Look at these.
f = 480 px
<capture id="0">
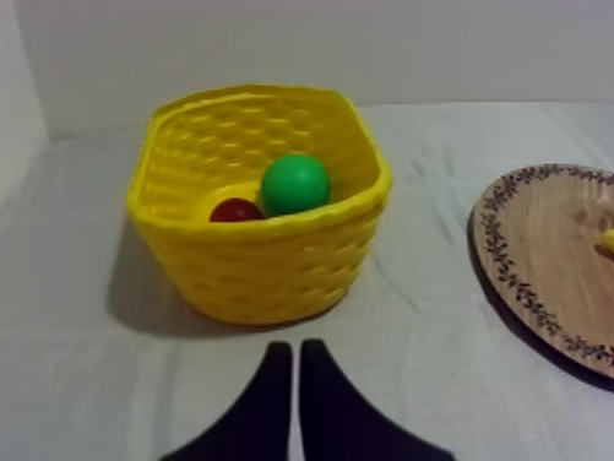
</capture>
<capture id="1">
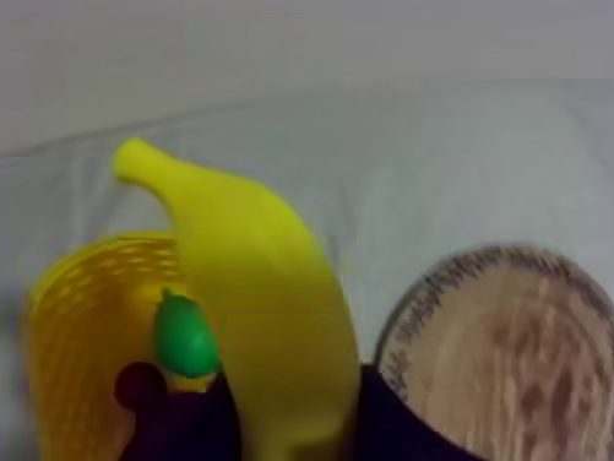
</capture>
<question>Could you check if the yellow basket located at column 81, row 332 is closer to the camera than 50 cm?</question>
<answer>yes</answer>
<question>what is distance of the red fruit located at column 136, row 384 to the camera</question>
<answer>around 39.0 cm</answer>
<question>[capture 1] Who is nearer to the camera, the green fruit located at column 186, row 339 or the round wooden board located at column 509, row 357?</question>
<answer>the green fruit</answer>
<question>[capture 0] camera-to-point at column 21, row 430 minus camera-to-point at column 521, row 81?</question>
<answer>around -36.8 cm</answer>
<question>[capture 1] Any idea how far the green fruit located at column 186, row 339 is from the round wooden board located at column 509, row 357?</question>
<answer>around 32.2 cm</answer>
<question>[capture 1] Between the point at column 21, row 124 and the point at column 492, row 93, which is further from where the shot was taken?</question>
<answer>the point at column 492, row 93</answer>
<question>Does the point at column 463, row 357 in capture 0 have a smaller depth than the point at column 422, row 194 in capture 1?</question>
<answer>yes</answer>
